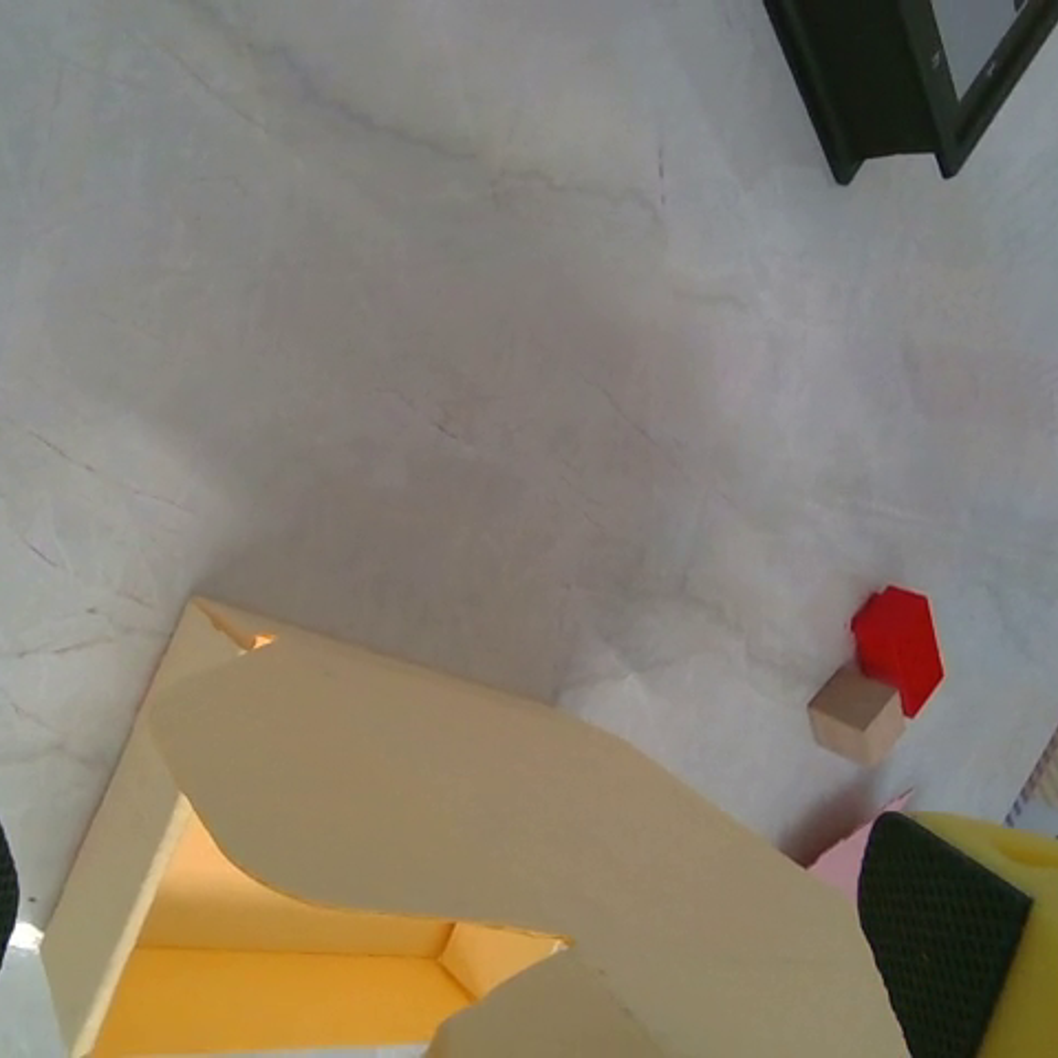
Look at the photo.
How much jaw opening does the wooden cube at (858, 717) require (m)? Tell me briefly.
The real-world width of the wooden cube at (858, 717) is close to 0.041 meters.

